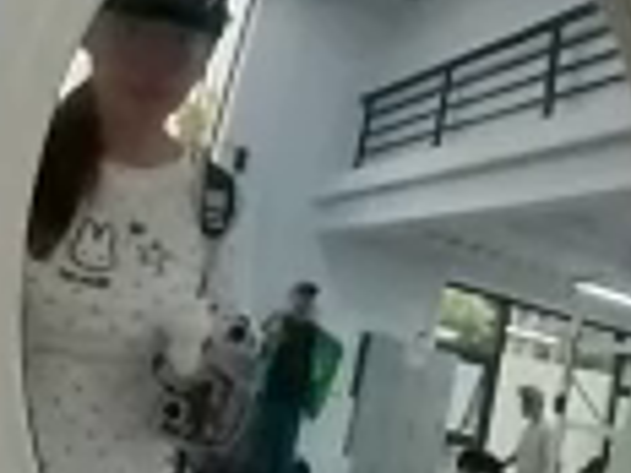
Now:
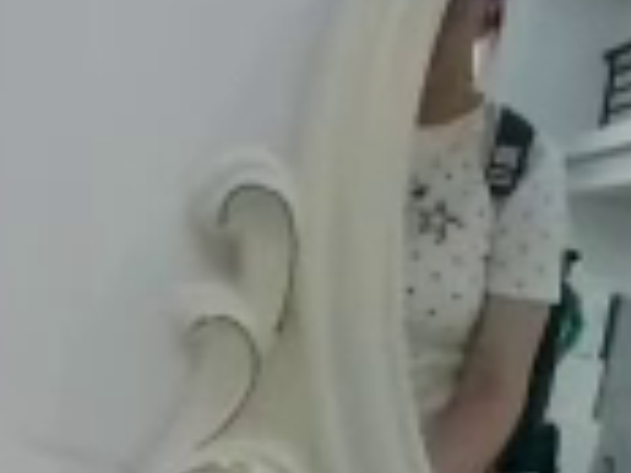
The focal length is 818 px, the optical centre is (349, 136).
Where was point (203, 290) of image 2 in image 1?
out of view
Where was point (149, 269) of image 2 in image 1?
out of view
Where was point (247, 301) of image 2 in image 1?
out of view
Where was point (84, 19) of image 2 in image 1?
out of view
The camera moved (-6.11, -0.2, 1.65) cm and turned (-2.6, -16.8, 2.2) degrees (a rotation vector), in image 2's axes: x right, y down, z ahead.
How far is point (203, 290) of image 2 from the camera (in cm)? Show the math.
Same point in image 1: out of view, so can't triangulate
Depth by eye ≈ 36.9 cm
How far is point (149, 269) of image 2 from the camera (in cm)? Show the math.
Same point in image 1: out of view, so can't triangulate
Depth by eye ≈ 37.8 cm
